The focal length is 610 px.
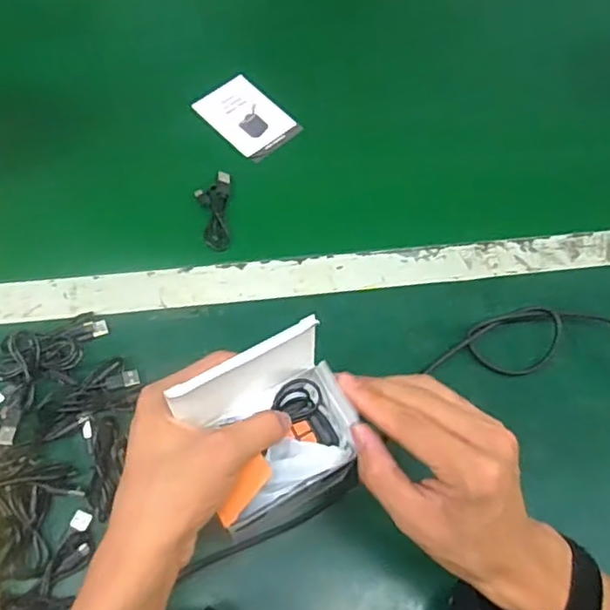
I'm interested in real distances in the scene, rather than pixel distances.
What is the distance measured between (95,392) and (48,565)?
0.128 m

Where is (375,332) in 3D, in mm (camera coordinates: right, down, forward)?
(63, 25, 544)

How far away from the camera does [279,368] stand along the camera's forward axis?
38.7cm

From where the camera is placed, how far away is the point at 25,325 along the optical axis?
515 mm

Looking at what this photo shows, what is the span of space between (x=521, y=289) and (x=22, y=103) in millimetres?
623

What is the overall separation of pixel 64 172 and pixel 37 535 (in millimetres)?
512

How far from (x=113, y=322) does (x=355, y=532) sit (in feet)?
0.867

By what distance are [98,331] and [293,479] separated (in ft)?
0.779

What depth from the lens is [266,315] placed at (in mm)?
546

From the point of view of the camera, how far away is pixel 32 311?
52.2cm

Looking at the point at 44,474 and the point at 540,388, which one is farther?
the point at 540,388

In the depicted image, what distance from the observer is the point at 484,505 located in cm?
33.0

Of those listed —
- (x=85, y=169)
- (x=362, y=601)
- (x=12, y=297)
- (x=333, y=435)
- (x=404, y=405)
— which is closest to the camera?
(x=404, y=405)

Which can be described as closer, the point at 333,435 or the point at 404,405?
the point at 404,405

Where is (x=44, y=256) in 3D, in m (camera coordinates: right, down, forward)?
(-0.345, -0.064, 0.805)

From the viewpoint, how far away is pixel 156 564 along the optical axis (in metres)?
0.317

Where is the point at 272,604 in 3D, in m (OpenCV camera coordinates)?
(-0.024, 0.218, 0.443)

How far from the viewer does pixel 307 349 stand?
15.28 inches

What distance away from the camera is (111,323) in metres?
0.523

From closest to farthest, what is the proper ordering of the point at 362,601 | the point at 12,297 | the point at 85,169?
the point at 362,601, the point at 12,297, the point at 85,169

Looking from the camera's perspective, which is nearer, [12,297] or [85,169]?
[12,297]

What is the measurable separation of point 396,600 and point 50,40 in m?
0.714

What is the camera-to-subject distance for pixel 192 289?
0.545 meters
